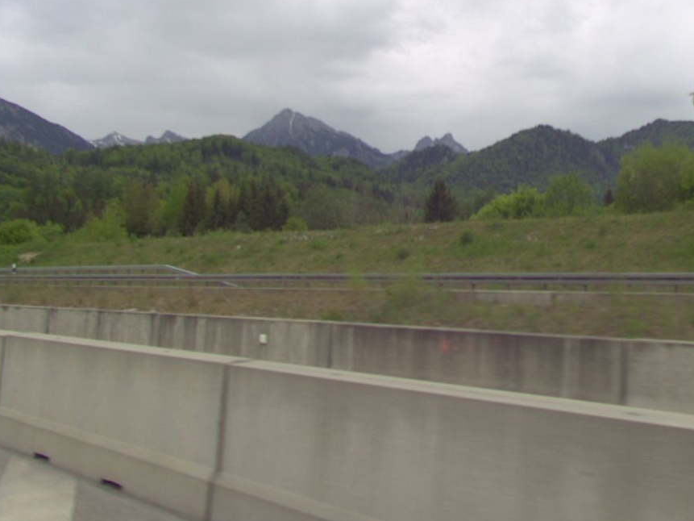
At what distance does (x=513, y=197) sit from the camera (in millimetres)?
37984

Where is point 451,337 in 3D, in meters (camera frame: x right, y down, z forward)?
(0.99, 0.70, 7.44)

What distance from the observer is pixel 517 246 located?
3149cm

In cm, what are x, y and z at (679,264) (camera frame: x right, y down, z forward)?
(1045, 13, 2414)

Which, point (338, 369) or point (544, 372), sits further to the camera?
point (338, 369)

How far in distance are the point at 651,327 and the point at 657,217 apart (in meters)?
24.7

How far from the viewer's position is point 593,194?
123 ft

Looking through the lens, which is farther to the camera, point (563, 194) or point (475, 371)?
point (563, 194)

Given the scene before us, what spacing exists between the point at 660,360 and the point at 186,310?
7.52 meters

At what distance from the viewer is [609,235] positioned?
29.3 m

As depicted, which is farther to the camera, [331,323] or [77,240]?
[77,240]

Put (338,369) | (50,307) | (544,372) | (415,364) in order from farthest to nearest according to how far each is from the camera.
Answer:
1. (50,307)
2. (338,369)
3. (415,364)
4. (544,372)

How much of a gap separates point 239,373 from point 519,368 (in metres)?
3.96

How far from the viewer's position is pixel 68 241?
7752cm

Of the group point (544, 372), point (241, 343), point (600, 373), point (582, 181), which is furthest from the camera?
point (582, 181)

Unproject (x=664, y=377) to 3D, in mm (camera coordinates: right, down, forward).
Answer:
(2408, 859, 5853)

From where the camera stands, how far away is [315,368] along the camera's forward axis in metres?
8.83

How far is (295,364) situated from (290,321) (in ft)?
1.82

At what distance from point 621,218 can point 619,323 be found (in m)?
25.2

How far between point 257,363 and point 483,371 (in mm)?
3375

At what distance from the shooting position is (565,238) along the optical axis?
3021 centimetres

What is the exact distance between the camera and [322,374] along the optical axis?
869 centimetres

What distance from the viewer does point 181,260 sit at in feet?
156
